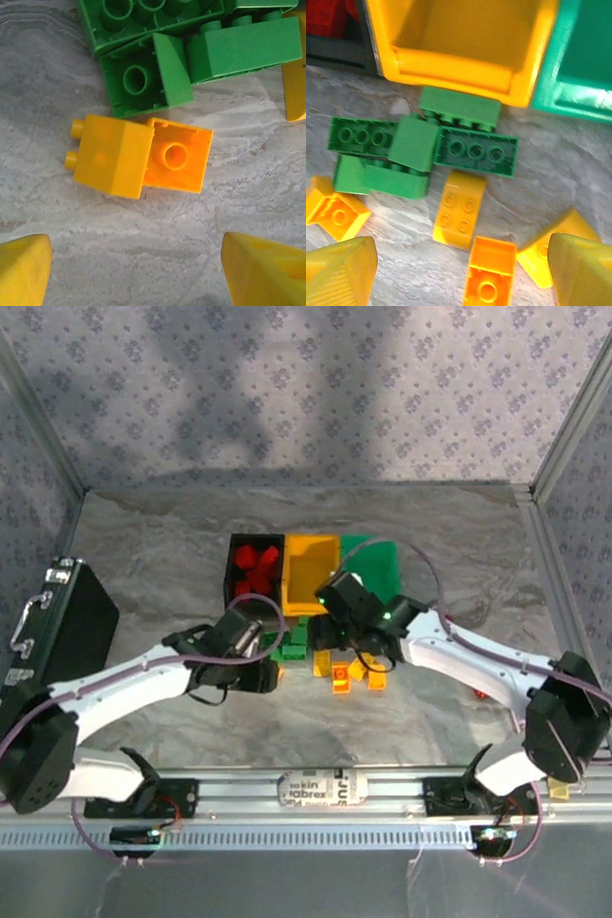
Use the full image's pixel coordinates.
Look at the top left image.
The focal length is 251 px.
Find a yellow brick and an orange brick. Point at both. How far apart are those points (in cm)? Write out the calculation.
Yellow brick: at (114, 157), depth: about 10.5 cm
Orange brick: at (178, 160), depth: about 12.2 cm
Difference in the image plane: about 3.0 cm
Depth difference = 12.2 - 10.5 = 1.7 cm
Straight-line distance = sqrt(difference in the image plane^2 + depth difference^2) = sqrt(3.0^2 + 1.7^2) = 3.4 cm
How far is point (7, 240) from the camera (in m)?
0.129
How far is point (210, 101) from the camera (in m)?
0.143
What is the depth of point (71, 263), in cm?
13.7
